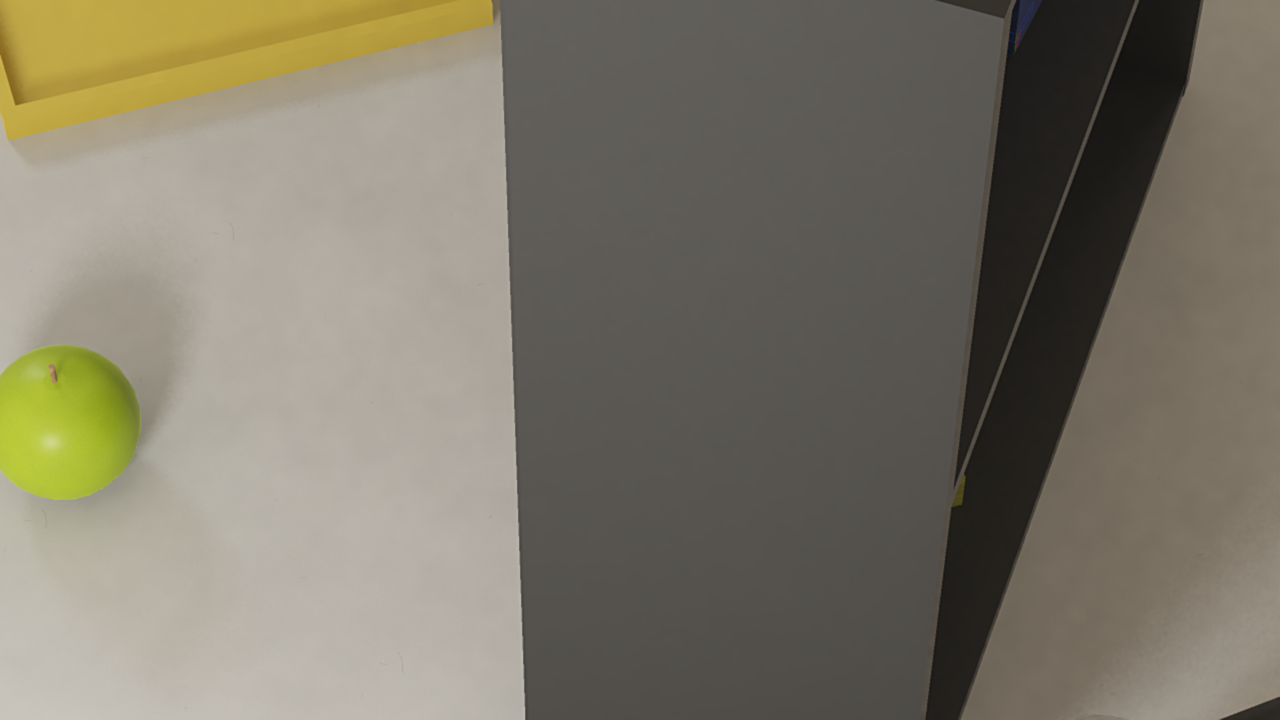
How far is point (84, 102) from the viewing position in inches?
71.05

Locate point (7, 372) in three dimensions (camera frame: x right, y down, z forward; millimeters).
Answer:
(-261, 5, 1672)

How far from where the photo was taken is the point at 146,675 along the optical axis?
5.406ft

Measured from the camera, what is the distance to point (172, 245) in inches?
69.89

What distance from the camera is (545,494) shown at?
56.86 inches

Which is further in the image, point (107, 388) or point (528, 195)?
point (107, 388)

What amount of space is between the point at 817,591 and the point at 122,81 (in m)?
0.521

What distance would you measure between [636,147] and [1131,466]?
0.503m

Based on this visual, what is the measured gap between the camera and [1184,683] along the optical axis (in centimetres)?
164.8

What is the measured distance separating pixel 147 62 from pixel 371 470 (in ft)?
0.806

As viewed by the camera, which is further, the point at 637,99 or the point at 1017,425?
the point at 1017,425

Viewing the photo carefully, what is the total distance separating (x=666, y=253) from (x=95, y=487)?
44.6 cm

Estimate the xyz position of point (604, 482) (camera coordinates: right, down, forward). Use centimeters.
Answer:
(-1.2, 4.3, 142.5)

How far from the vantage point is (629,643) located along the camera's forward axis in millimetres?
1506

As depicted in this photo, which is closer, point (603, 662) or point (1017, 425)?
point (603, 662)

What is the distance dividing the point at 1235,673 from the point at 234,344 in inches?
17.64

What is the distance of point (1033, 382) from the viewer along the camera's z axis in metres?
1.723

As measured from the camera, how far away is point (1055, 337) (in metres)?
1.737

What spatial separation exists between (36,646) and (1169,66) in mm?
566

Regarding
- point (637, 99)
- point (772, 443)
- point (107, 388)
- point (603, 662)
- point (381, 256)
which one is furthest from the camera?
point (381, 256)

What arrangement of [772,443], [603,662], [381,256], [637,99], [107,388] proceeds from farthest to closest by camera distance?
1. [381,256]
2. [107,388]
3. [603,662]
4. [772,443]
5. [637,99]

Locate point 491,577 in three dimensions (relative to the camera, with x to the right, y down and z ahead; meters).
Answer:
(-0.061, 0.090, 1.676)

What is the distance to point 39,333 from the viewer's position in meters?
1.747
